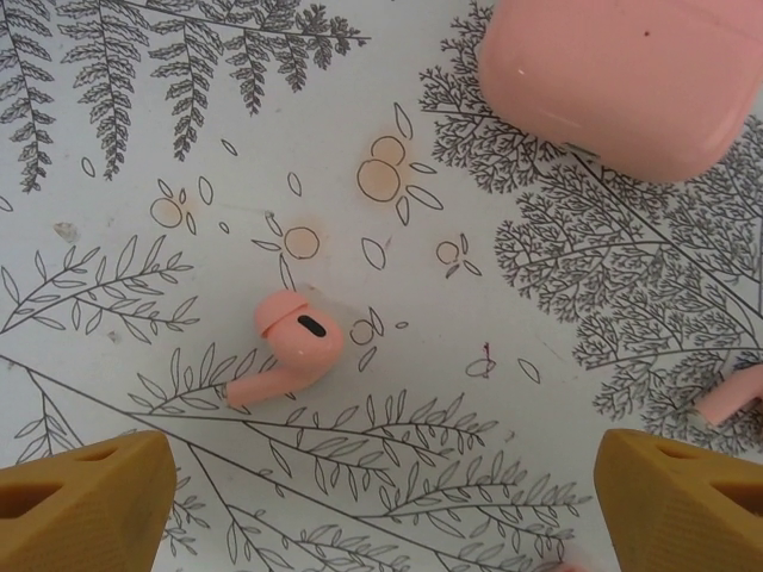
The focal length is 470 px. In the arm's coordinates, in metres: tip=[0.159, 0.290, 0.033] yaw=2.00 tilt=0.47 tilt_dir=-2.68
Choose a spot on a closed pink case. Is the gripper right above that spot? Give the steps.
Closed pink case: pixel (620, 78)
Spot straight below the gripper: (387, 424)
Error right in the picture ≈ 0.050 m
Error up in the picture ≈ 0.077 m
Picture right, in the arm's axes = (cos(yaw), sin(yaw)) = (cos(2.00), sin(2.00)) = (-0.416, 0.909)
Picture up, in the arm's axes = (-sin(yaw), cos(yaw)) = (-0.909, -0.416)
Move = error right × picture right + error up × picture up = 0.050 × (-0.416, 0.909) + 0.077 × (-0.909, -0.416) = (-0.091, 0.013) m
New position = tip + move = (0.159, 0.290) + (-0.091, 0.013) = (0.068, 0.303) m
Length of the move = √((-0.091)² + 0.013²) = 0.092 m
Lined up (within 0.02 m)? 0.092 ≥ 0.02, so no
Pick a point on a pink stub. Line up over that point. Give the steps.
Pink stub: pixel (733, 396)
Spot straight below the gripper: (387, 424)
Error right in the picture ≈ 0.084 m
Error up in the picture ≈ 0.008 m
Picture right, in the arm's axes = (cos(yaw), sin(yaw)) = (cos(2.00), sin(2.00)) = (-0.416, 0.909)
Picture up, in the arm's axes = (-sin(yaw), cos(yaw)) = (-0.909, -0.416)
Move = error right × picture right + error up × picture up = 0.084 × (-0.416, 0.909) + 0.008 × (-0.909, -0.416) = (-0.042, 0.073) m
New position = tip + move = (0.159, 0.290) + (-0.042, 0.073) = (0.117, 0.363) m
Length of the move = √((-0.042)² + 0.073²) = 0.084 m
Lined up already (within 0.02 m)? 0.084 ≥ 0.02, so no
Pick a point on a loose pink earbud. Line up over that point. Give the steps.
Loose pink earbud: pixel (292, 346)
Spot straight below the gripper: (387, 424)
Error right in the picture ≈ -0.020 m
Error up in the picture ≈ 0.021 m
Picture right, in the arm's axes = (cos(yaw), sin(yaw)) = (cos(2.00), sin(2.00)) = (-0.416, 0.909)
Picture up, in the arm's axes = (-sin(yaw), cos(yaw)) = (-0.909, -0.416)
Move = error right × picture right + error up × picture up = -0.020 × (-0.416, 0.909) + 0.021 × (-0.909, -0.416) = (-0.011, -0.027) m
New position = tip + move = (0.159, 0.290) + (-0.011, -0.027) = (0.148, 0.263) m
Length of the move = √((-0.011)² + (-0.027)²) = 0.029 m
Lined up already (within 0.02 m)? 0.029 ≥ 0.02, so no
